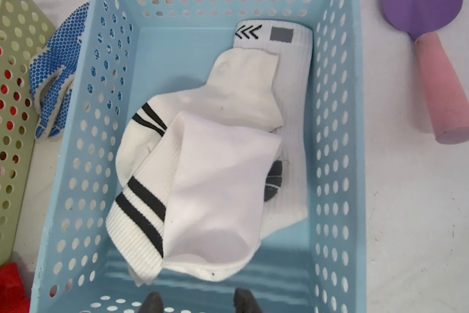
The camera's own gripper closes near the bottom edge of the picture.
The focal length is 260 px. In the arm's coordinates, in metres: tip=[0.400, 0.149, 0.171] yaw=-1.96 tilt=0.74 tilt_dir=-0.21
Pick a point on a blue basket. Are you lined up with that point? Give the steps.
Blue basket: pixel (345, 174)
Spot straight below the gripper: (215, 276)
Offset right in the image ≈ 0.088 m
Offset up in the image ≈ 0.061 m
Image right, in the arm's axes = (cos(yaw), sin(yaw)) = (cos(-1.96), sin(-1.96)) = (-0.379, -0.925)
Image up, in the arm's axes = (-sin(yaw), cos(yaw)) = (0.925, -0.379)
Move = offset right × image right + offset up × image up = 0.088 × (-0.379, -0.925) + 0.061 × (0.925, -0.379) = (0.023, -0.105) m
Goal = tip + move = (0.400, 0.149) + (0.023, -0.105) = (0.423, 0.044) m
Length of the move = √(0.023² + (-0.105)²) = 0.107 m
Lined up (within 0.02 m)? 0.107 ≥ 0.02, so no
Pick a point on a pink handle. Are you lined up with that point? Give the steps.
Pink handle: pixel (446, 92)
Spot straight below the gripper: (215, 276)
Offset right in the image ≈ 0.188 m
Offset up in the image ≈ 0.131 m
Image right, in the arm's axes = (cos(yaw), sin(yaw)) = (cos(-1.96), sin(-1.96)) = (-0.379, -0.925)
Image up, in the arm's axes = (-sin(yaw), cos(yaw)) = (0.925, -0.379)
Move = offset right × image right + offset up × image up = 0.188 × (-0.379, -0.925) + 0.131 × (0.925, -0.379) = (0.050, -0.224) m
Goal = tip + move = (0.400, 0.149) + (0.050, -0.224) = (0.450, -0.075) m
Length of the move = √(0.050² + (-0.224)²) = 0.230 m
Lined up (within 0.02 m)? 0.230 ≥ 0.02, so no
